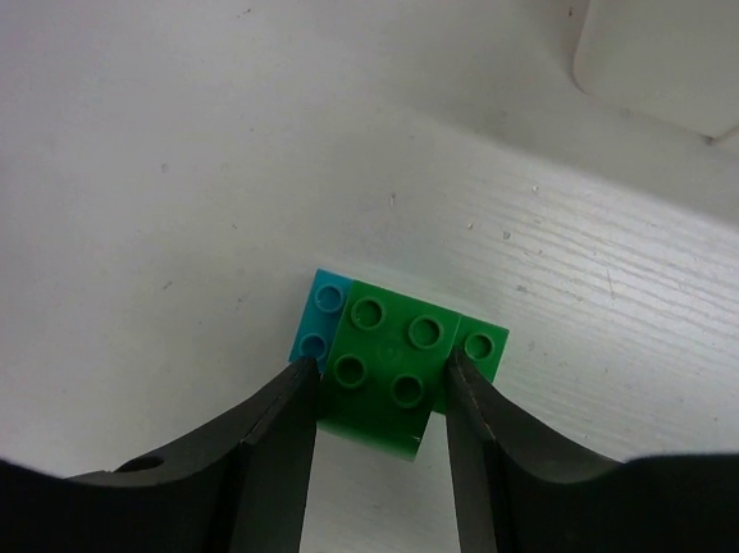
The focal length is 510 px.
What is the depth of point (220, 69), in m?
0.19
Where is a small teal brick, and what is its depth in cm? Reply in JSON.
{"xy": [322, 318], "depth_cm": 15.6}
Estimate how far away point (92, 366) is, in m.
0.20
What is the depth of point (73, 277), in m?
0.20
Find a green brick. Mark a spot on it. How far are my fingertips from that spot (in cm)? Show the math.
Where the fingertips would meet: at (381, 364), depth ≈ 14.9 cm
Green brick: at (381, 388), depth ≈ 13.8 cm
Ahead = object depth − fingertip depth = 13.8 − 14.9 = -1.1 cm
Right of the fingertips ≈ 0.0 cm
Down from the fingertips ≈ 0.5 cm
Distance = √(ahead² + right² + down²) = √((-1.1)² + 0.0² + 0.5²) = 1.2 cm
